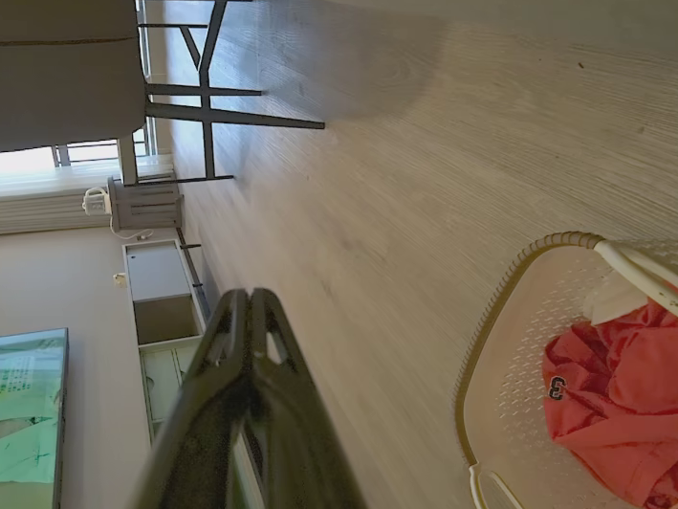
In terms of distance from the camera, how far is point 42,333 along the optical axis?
7.801ft

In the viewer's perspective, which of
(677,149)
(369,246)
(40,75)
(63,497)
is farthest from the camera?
(63,497)

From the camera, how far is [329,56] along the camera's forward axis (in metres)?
1.027

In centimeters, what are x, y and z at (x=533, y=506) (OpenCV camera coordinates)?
(18.4, 24.3, 51.2)

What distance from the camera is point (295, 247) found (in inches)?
54.29

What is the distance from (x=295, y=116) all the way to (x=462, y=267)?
0.698 m

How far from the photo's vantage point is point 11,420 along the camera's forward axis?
1942 mm

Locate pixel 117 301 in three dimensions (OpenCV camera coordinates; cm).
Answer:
(-136.1, 29.8, 273.9)

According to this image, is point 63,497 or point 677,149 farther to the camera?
point 63,497

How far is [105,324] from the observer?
2584 mm

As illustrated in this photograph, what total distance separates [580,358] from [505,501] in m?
0.159

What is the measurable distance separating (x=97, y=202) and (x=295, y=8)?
2.672m

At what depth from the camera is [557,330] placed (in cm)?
50.3

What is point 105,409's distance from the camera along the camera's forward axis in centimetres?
214.5

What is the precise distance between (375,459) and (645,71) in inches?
35.88

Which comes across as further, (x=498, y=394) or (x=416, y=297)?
(x=416, y=297)

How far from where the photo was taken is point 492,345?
0.494 meters

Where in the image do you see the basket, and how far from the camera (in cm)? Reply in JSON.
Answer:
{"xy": [494, 419], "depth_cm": 54.4}
